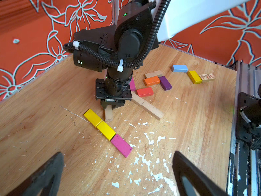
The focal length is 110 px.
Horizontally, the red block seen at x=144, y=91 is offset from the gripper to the right.
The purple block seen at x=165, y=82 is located 16.1 inches from the end effector's fingertips.
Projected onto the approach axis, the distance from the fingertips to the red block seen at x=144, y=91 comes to 12.4 inches.
